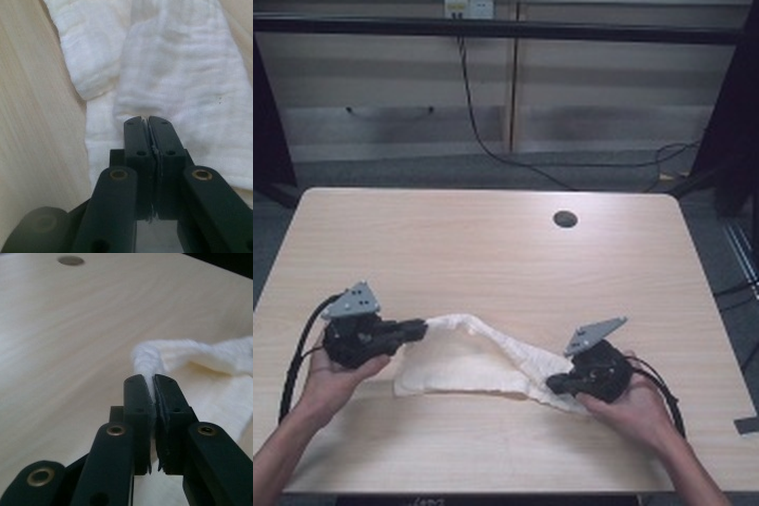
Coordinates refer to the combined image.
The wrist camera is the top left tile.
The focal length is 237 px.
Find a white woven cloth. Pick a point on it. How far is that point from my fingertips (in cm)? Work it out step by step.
Where the fingertips would meet: at (143, 136), depth ≈ 11.2 cm
White woven cloth: at (176, 62), depth ≈ 10.1 cm
Forward = object depth - fingertip depth = 10.1 - 11.2 = -1.1 cm
Right of the fingertips ≈ 1.3 cm
Down from the fingertips ≈ -3.2 cm
Total distance = √(forward² + right² + down²) = √((-1.1)² + 1.3² + (-3.2)²) = 3.6 cm
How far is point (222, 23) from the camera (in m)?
0.107
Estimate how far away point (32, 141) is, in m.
0.124
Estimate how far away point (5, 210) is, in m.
0.113
